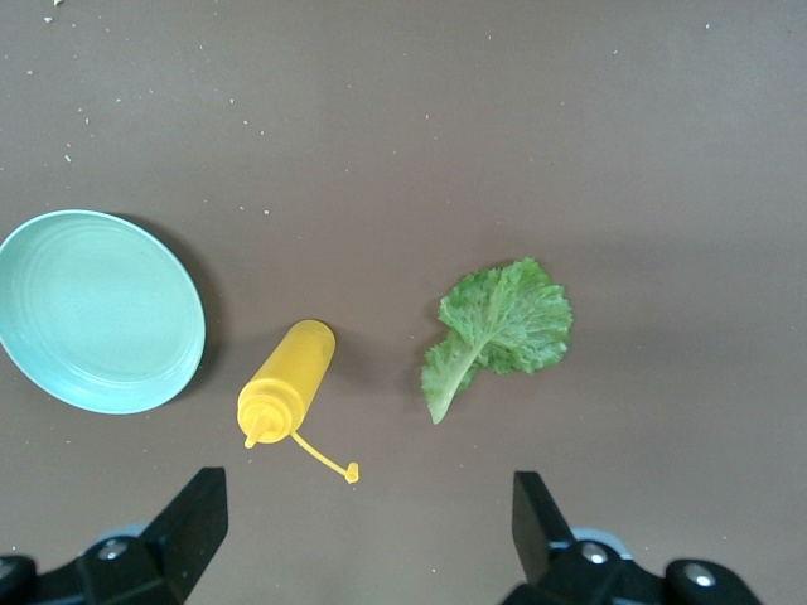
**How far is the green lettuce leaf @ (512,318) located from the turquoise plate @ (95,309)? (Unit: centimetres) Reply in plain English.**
distance from the green lettuce leaf @ (512,318) to the turquoise plate @ (95,309) is roughly 40cm

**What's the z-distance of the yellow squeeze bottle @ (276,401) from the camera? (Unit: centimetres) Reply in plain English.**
Measured from the camera, the yellow squeeze bottle @ (276,401) is 33cm away.

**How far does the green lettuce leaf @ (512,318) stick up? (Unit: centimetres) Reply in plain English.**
The green lettuce leaf @ (512,318) rises 3cm from the tabletop.

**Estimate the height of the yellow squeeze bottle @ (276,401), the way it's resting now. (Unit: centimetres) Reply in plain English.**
The yellow squeeze bottle @ (276,401) stands 16cm high.

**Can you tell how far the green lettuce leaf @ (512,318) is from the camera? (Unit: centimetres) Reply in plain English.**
The green lettuce leaf @ (512,318) appears at a camera distance of 45cm.

